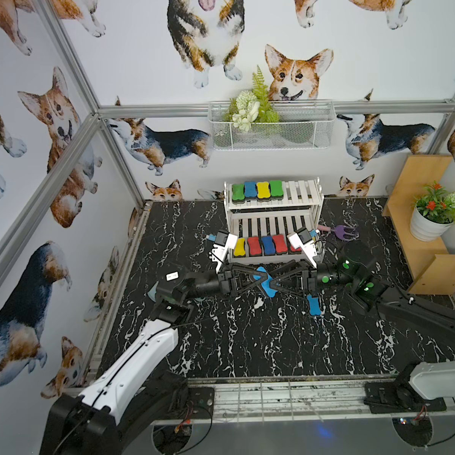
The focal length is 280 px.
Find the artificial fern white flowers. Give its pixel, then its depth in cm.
(248, 108), 80.4 cm
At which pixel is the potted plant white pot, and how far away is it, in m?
(436, 209), 0.902 m
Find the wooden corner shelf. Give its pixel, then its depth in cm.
(433, 270), 83.1 cm
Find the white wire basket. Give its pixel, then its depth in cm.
(298, 120), 95.5 cm
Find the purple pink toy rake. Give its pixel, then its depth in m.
(342, 231), 1.131 m
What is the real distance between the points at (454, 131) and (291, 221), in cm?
65.8
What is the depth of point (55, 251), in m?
0.745
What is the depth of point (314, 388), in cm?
78.4
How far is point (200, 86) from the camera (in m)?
0.904
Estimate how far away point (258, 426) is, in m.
0.739
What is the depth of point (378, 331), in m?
0.876
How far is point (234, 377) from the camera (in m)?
0.797
